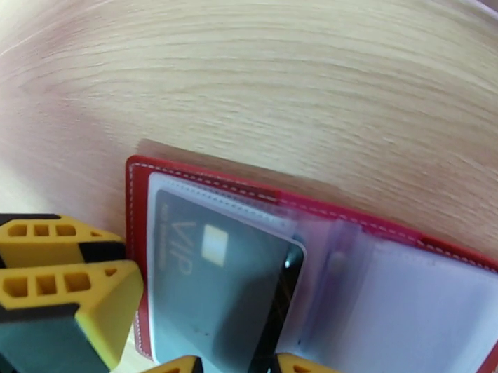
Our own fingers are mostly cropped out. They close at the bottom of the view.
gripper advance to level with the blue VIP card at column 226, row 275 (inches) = 0.6
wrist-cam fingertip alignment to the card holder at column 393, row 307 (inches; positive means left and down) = [-1.7, -1.1]
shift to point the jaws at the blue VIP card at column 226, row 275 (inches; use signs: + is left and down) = [+0.2, -1.1]
